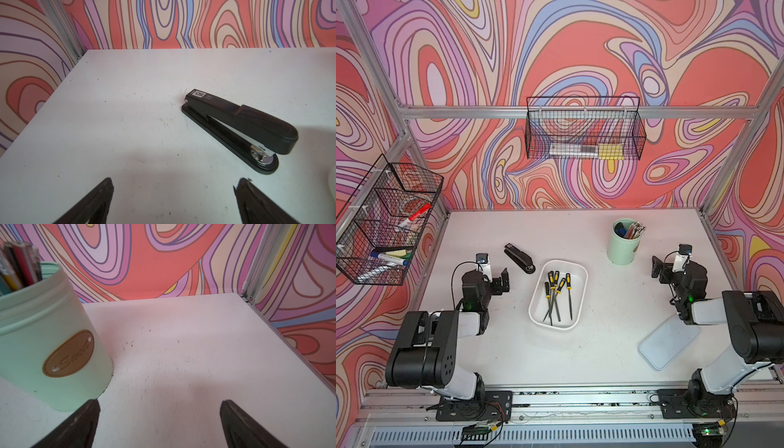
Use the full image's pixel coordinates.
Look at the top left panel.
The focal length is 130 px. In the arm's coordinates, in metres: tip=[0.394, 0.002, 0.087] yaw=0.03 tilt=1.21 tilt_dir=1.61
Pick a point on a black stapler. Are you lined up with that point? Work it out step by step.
Black stapler: at (239, 126)
Going straight down, the gripper lands at: (175, 204)
Offset right in the picture ≈ 0.081 m
Offset up in the picture ≈ 0.069 m
Picture right, in the arm's axes = (cos(yaw), sin(yaw)) = (cos(0.03), sin(0.03)) = (1.000, 0.030)
Picture up, in the arm's axes = (-sin(yaw), cos(yaw)) = (-0.030, 1.000)
Move = offset right × picture right + offset up × picture up = 0.081 × (1.000, 0.030) + 0.069 × (-0.030, 1.000) = (0.079, 0.071) m
Goal = tip + move = (0.394, 0.002) + (0.079, 0.071) = (0.473, 0.073) m
Distance to move = √(0.079² + 0.071²) = 0.106 m
Lined up (within 0.02 m)? 0.106 ≥ 0.02, so no
